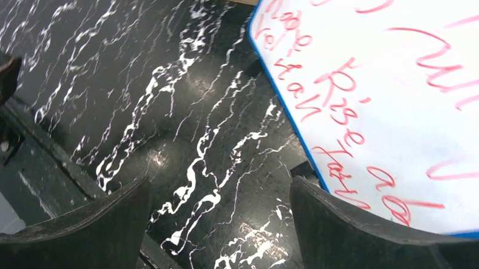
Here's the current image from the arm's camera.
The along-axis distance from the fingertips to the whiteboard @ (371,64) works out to 9.9 centimeters.
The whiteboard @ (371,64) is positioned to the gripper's right.
